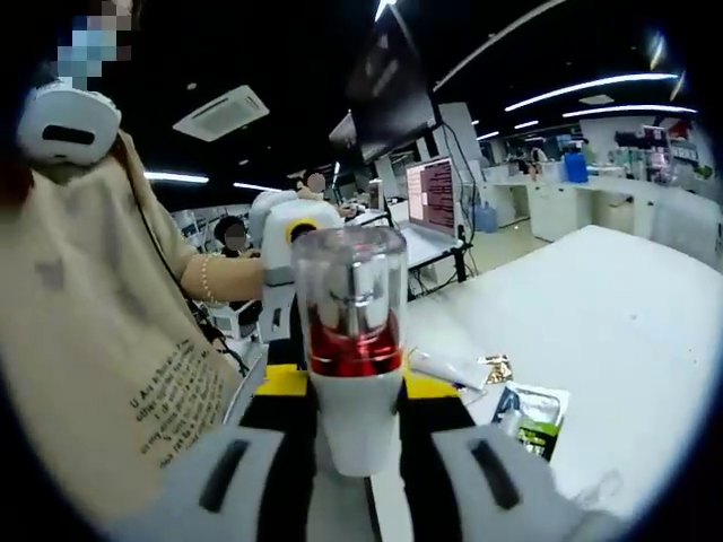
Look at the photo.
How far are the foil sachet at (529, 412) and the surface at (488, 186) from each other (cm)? ~368.7 cm.
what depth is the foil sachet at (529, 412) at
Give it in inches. ~9.0 in.
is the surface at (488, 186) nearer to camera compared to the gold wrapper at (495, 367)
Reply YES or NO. NO.
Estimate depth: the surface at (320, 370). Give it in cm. ~8.4 cm.
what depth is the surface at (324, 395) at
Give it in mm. ~86 mm.
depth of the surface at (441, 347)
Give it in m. ~0.453 m.
